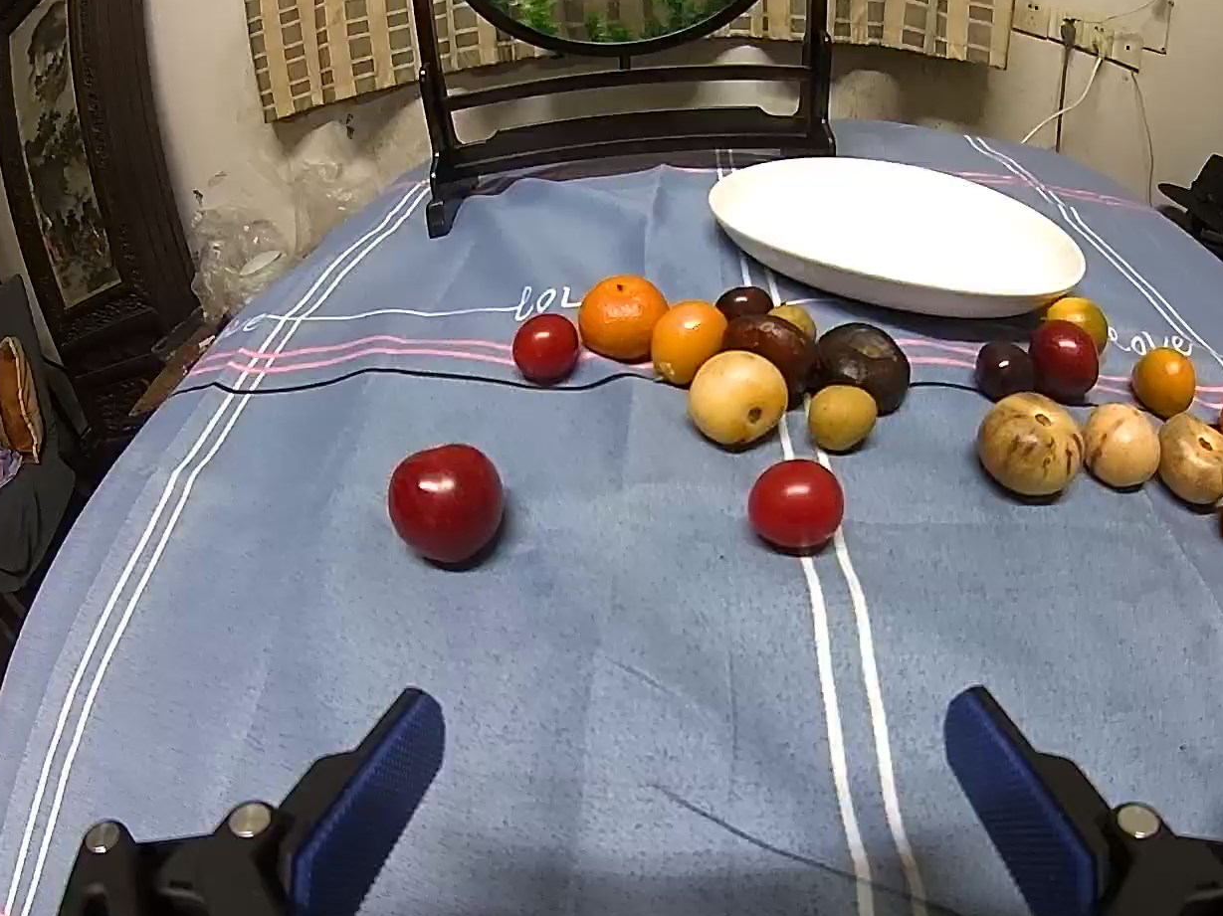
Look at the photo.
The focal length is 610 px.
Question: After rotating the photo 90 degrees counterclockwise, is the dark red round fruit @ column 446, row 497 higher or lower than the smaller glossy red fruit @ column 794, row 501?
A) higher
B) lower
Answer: B)

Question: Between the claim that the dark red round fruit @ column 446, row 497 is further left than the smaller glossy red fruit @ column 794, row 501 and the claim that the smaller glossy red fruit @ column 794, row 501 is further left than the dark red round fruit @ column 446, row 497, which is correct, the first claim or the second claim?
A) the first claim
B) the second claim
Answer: A)

